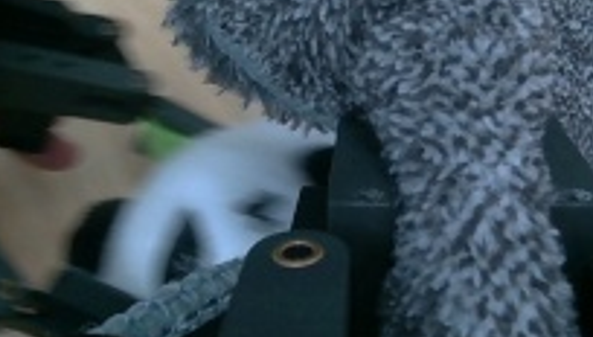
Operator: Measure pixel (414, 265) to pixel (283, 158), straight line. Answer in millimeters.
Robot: 102 mm or so.
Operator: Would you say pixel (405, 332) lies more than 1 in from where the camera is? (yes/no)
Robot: yes
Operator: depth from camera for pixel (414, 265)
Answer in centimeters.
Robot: Its depth is about 7 cm.
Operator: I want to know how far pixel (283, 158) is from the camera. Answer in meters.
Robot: Approximately 0.17 m.
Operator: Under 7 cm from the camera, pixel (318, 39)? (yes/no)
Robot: no
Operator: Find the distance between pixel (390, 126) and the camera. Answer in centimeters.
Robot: It's roughly 8 cm from the lens.
